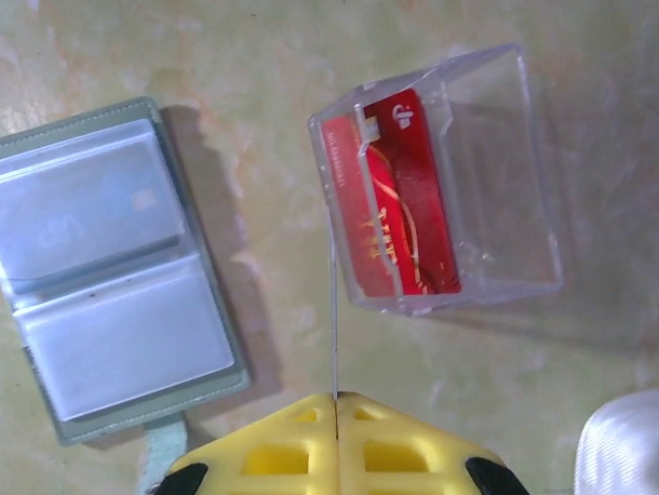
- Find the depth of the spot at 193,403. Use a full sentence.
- The range from the camera to the spot at 193,403 is 0.223 metres.
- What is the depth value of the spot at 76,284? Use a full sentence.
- The spot at 76,284 appears at a camera distance of 0.209 metres.
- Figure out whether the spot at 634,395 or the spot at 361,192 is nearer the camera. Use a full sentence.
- Looking at the spot at 361,192 and the spot at 634,395, the camera sits closer to the spot at 361,192.
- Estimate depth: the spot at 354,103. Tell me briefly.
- The spot at 354,103 is at a depth of 0.202 metres.
